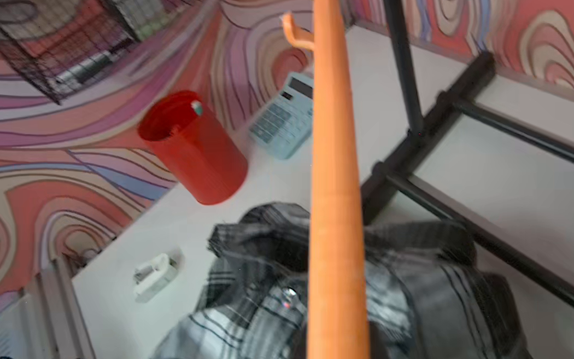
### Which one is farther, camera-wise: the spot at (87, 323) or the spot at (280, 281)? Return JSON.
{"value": "spot at (87, 323)"}

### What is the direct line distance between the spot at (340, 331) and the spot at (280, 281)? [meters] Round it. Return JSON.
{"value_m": 0.23}

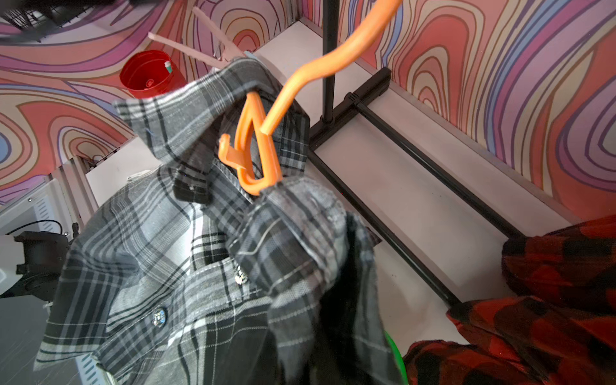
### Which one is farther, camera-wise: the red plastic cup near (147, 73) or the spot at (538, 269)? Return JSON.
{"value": "red plastic cup near (147, 73)"}

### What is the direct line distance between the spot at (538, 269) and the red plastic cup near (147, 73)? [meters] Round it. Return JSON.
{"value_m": 0.71}

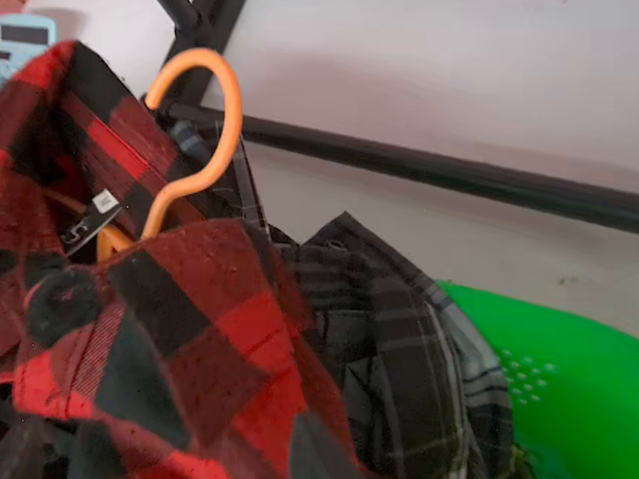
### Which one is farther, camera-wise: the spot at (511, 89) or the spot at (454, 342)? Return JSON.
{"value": "spot at (511, 89)"}

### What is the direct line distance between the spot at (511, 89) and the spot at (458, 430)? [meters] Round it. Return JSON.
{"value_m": 0.23}

